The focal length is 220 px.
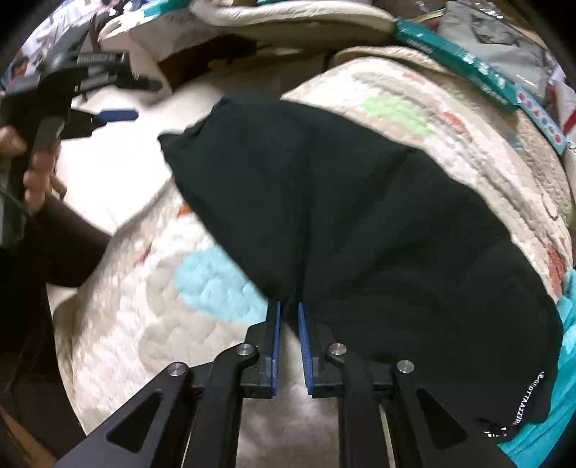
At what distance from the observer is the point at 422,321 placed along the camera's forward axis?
11.5cm

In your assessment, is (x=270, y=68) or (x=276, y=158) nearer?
(x=276, y=158)

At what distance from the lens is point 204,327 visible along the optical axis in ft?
0.411

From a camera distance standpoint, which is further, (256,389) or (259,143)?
(259,143)

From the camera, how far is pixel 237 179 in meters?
0.158

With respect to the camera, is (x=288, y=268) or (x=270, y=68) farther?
(x=270, y=68)

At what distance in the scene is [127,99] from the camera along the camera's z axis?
769 millimetres

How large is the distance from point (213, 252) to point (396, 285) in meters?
0.121

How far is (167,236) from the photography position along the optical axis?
152 millimetres

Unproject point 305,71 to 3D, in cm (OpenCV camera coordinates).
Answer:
(10.4, -88.1, 84.3)

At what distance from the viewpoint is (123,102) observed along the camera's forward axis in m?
0.762

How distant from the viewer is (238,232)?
144mm

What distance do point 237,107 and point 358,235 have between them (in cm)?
16.8

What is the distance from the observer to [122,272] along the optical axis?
14.2 cm

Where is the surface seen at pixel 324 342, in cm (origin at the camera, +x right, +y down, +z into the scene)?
(1.6, 3.8, 8.2)

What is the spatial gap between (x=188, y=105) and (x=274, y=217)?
0.908 meters

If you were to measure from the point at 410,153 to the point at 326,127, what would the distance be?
0.247 ft

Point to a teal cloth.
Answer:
[569, 346]

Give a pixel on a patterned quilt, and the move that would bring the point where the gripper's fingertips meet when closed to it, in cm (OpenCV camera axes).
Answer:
[151, 324], offset (-9.1, 1.5, -0.5)
